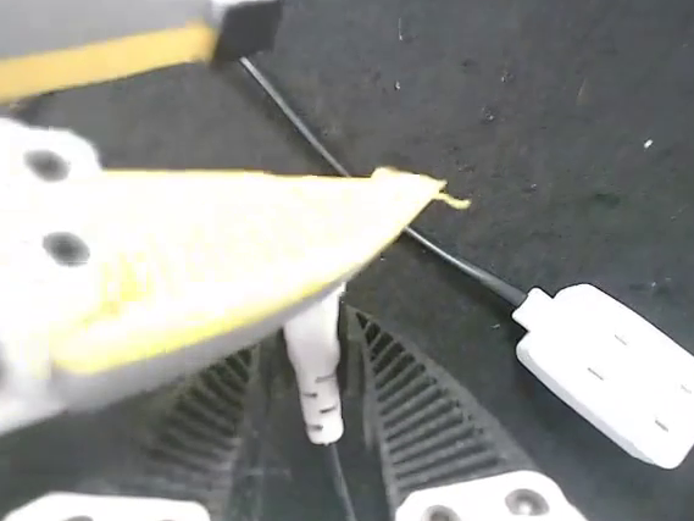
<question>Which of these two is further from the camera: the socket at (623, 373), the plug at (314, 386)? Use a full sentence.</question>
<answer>From the camera's viewpoint, the farther of the socket at (623, 373) and the plug at (314, 386) is the socket.</answer>
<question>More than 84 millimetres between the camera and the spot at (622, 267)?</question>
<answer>yes</answer>
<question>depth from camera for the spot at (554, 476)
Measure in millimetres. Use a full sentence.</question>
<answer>Measured from the camera, the spot at (554, 476) is 162 millimetres away.</answer>
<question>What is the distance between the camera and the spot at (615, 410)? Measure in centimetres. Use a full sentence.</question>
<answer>The spot at (615, 410) lies at roughly 14.7 centimetres from the camera.</answer>
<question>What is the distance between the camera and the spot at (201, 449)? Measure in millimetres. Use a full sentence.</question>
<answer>Relative to the camera, the spot at (201, 449) sits at a depth of 86 millimetres.</answer>
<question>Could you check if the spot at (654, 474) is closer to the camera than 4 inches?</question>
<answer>no</answer>
